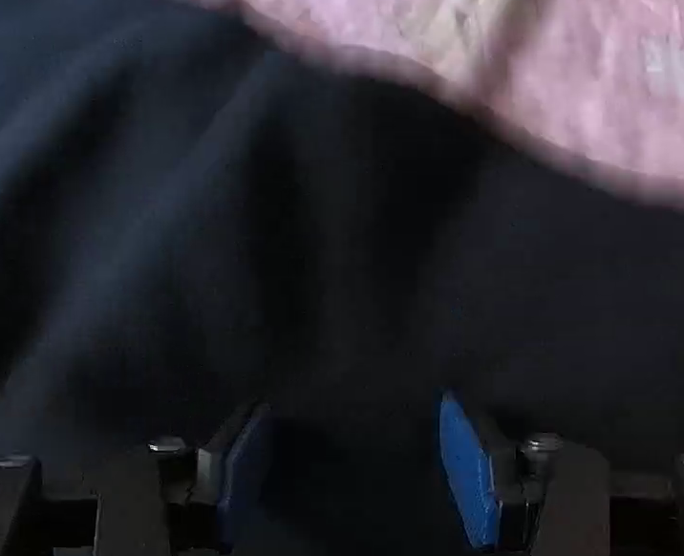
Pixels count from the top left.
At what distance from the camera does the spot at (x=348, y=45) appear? About 21.7 cm
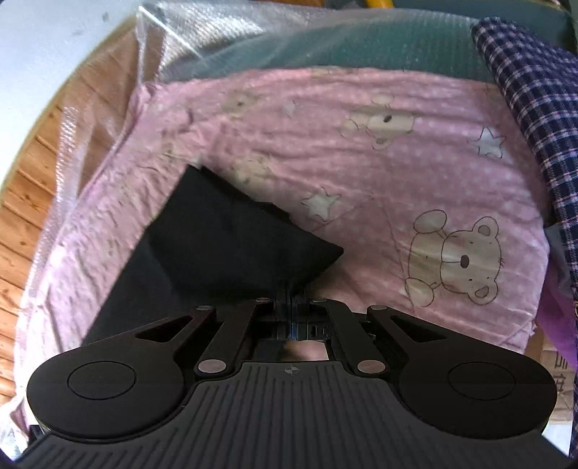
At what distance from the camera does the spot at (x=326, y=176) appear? About 20.9 cm
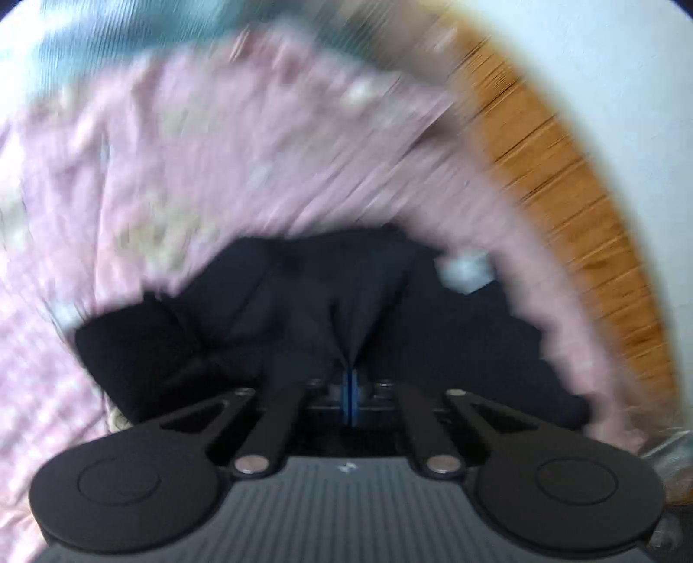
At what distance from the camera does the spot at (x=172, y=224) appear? About 19.9 cm
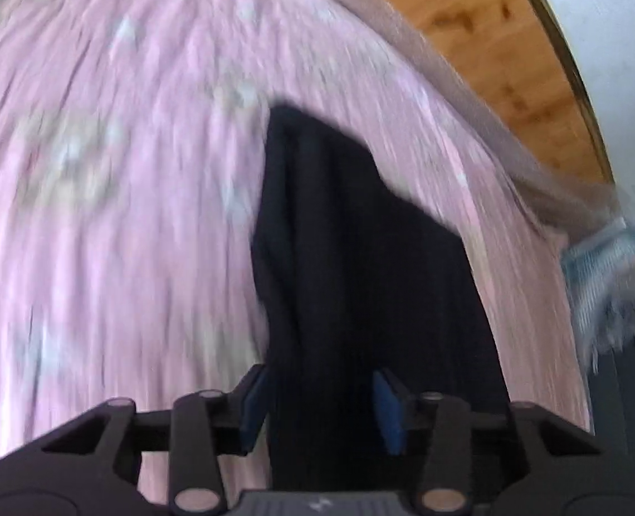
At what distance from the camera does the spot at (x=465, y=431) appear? About 7.6 cm
